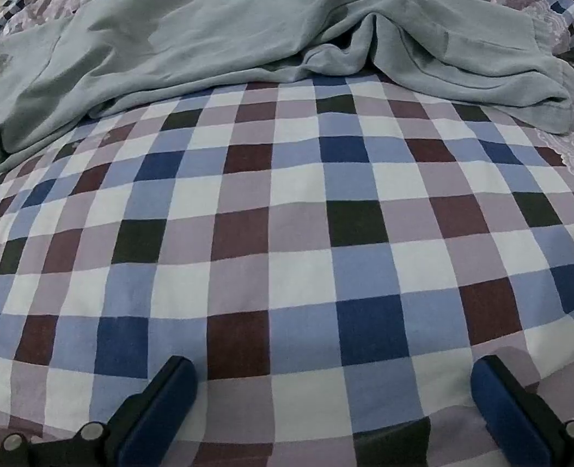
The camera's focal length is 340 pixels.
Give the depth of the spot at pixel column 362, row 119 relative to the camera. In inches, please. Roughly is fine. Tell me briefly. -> Measured from the camera, the spot at pixel column 362, row 119 is 8 in away.
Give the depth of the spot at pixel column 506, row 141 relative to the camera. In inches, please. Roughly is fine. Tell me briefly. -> Measured from the camera, the spot at pixel column 506, row 141 is 7 in away.
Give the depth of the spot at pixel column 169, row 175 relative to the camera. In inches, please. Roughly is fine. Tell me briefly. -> Measured from the camera, the spot at pixel column 169, row 175 is 7 in away.
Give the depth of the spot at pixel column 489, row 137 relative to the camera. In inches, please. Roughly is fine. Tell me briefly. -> Measured from the camera, the spot at pixel column 489, row 137 is 7 in away.
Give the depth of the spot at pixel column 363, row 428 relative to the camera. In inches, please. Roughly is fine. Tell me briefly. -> Measured from the camera, the spot at pixel column 363, row 428 is 4 in away.
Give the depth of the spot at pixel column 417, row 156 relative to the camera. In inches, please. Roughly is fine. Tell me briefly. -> Measured from the camera, the spot at pixel column 417, row 156 is 7 in away.
